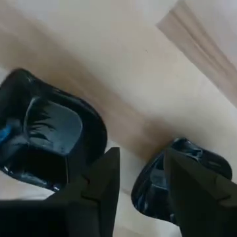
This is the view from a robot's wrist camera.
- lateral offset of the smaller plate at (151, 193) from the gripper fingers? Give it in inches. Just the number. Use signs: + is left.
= -0.6
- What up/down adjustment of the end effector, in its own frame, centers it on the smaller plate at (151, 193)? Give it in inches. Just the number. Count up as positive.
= -2.7
